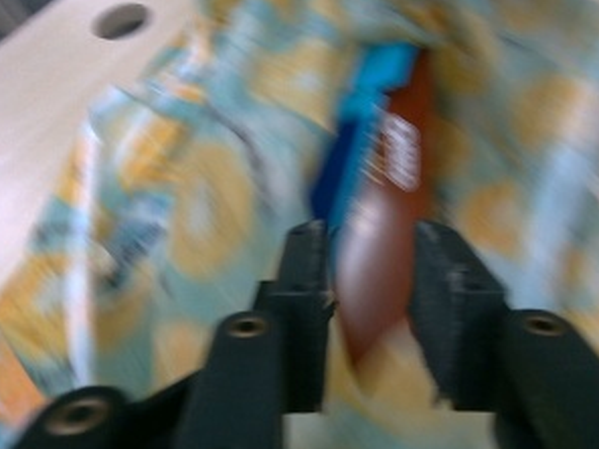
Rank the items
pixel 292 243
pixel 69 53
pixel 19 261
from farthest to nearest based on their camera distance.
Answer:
pixel 69 53
pixel 19 261
pixel 292 243

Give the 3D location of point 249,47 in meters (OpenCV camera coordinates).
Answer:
(-0.030, -0.109, 0.274)

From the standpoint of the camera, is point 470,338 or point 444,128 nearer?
point 470,338

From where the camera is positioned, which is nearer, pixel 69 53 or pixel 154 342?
pixel 154 342

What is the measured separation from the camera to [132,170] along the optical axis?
0.268m

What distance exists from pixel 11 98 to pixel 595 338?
0.434 metres

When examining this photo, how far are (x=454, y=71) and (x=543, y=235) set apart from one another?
0.362 ft

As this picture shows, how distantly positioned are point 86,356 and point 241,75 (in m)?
0.174

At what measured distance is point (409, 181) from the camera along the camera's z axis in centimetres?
20.6

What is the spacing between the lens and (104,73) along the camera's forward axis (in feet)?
1.188

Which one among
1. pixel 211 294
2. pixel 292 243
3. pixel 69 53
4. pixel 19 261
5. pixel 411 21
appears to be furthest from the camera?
pixel 69 53

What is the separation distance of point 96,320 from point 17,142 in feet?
0.611

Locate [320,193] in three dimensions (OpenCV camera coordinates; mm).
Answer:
(11, -15, 211)

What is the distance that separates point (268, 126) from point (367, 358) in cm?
13.2

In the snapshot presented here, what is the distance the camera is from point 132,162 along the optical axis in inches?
10.69

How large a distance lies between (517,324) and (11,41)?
1.570 feet

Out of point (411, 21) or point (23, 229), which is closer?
point (411, 21)

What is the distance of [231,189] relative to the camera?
23.5 cm

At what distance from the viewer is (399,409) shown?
18.6cm

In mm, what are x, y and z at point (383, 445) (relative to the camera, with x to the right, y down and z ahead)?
(36, 95, 184)

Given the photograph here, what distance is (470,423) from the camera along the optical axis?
0.183 meters

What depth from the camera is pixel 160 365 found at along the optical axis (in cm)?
21.0

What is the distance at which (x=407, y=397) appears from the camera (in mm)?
187
